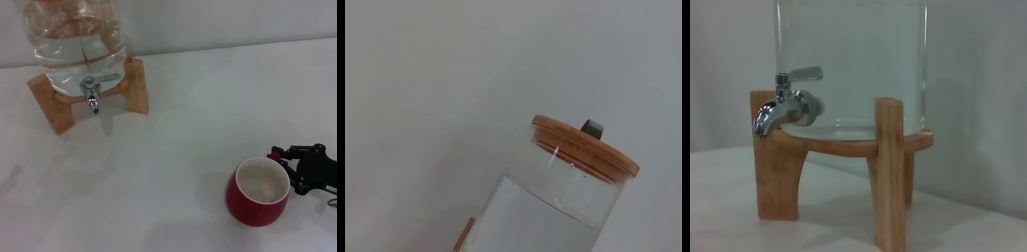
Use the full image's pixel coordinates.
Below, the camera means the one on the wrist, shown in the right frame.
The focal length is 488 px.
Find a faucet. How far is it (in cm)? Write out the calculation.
Position in the image: (786, 102)
Edge pixels: (782, 73), (792, 123)
Size in the image = sqrt((792 - 782)**2 + (123 - 73)**2) = 51 px
True size ~ 4.6 cm
Distance = focal length * true size / size in the image = 488 * 4.6 / 51 = 44.0 cm
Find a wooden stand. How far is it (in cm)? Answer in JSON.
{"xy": [889, 176], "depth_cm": 42.7}
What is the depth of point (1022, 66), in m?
0.527
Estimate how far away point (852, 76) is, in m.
0.442
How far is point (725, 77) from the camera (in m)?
1.000
